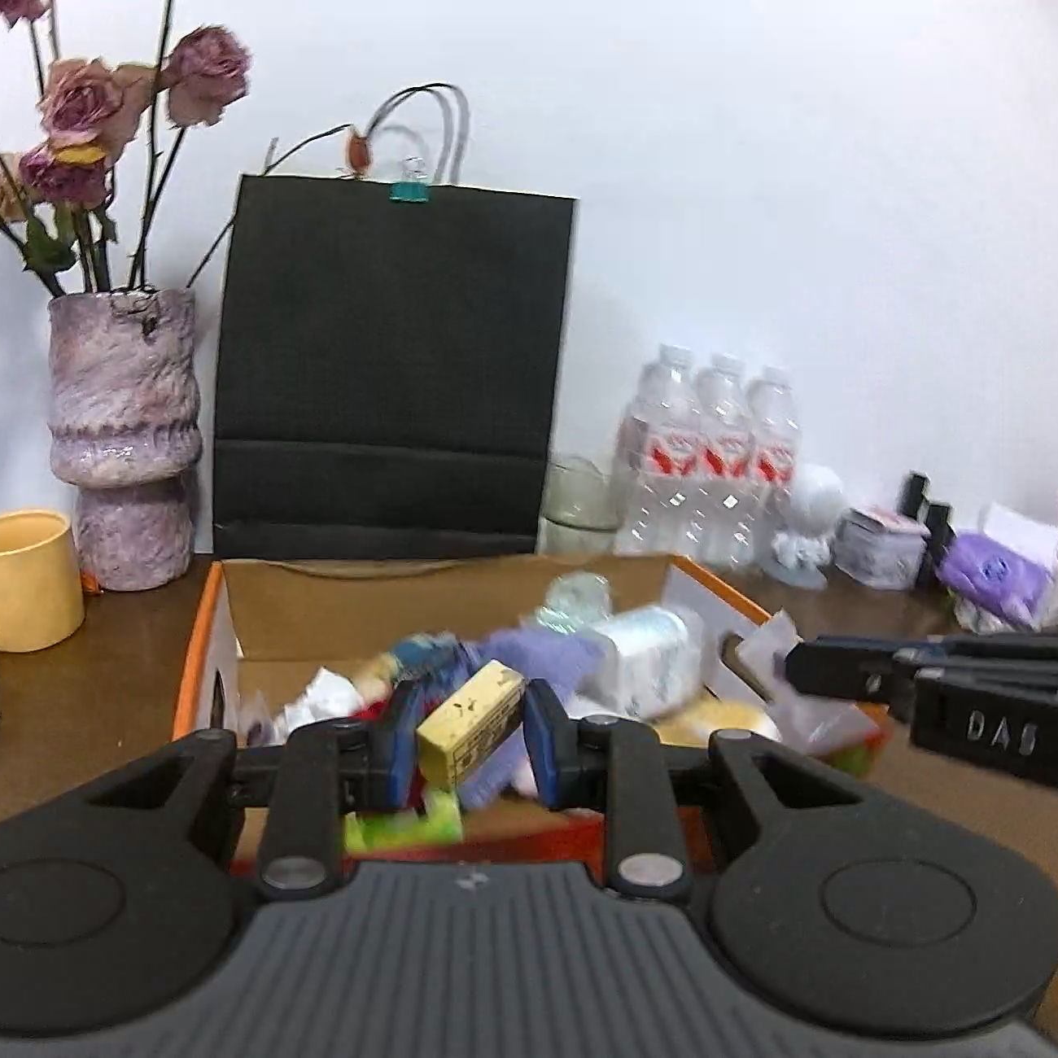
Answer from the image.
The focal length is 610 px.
If I drag the yellow block seen at (461, 732) straight toward the yellow mug, which way does it move in the image, left or right?

left

If the image is given a quarter turn clockwise, would the yellow block seen at (461, 732) end up above or below the vase?

below

Suppose the robot wants the yellow mug to leave its view as fast as possible. Should it rotate the camera left or right?

right

Compared with the yellow block seen at (461, 732), does the vase have more room between it and the photo's top edge?

no

Moving your eyes downward from the top of the picture, which do you hit first: the vase or the yellow block seen at (461, 732)?

the vase

If the yellow block seen at (461, 732) and the vase swapped places, would the yellow block seen at (461, 732) end up closer to the camera than it is now?

no

